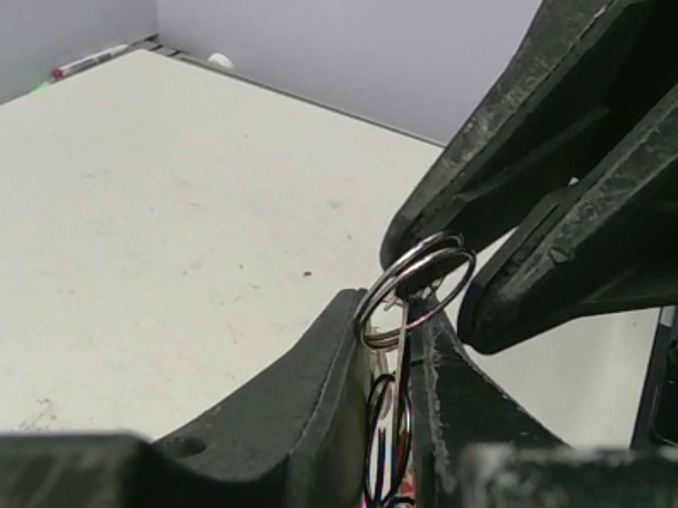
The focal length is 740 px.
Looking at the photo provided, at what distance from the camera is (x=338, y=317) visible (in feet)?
0.425

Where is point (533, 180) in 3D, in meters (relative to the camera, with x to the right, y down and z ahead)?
(0.036, -0.014, 0.134)

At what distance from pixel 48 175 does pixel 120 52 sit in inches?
12.81

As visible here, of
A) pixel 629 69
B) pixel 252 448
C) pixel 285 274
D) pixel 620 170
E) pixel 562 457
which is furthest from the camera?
pixel 285 274

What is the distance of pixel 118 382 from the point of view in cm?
52.5

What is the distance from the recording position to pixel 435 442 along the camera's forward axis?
75mm

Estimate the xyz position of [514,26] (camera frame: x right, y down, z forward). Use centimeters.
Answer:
(19.9, -25.7, 81.0)

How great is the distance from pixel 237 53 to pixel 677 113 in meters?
0.953

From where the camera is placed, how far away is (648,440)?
0.521 metres

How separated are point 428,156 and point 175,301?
0.357 metres

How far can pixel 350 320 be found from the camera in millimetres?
125

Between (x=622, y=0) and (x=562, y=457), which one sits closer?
(x=562, y=457)

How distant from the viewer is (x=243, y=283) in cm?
62.1

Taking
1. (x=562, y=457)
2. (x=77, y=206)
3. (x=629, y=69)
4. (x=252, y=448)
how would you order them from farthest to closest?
1. (x=77, y=206)
2. (x=629, y=69)
3. (x=252, y=448)
4. (x=562, y=457)

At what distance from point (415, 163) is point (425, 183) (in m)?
0.700

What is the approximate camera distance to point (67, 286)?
60.0cm

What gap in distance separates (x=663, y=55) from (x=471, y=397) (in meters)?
0.088

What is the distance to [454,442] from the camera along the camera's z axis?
76mm

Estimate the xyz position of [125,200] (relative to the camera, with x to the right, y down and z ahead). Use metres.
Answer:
(-0.193, -0.049, 0.703)

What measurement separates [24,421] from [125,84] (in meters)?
0.512

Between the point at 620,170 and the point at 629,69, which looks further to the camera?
the point at 629,69

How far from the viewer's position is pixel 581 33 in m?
0.125

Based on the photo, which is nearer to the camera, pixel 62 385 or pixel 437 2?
pixel 62 385
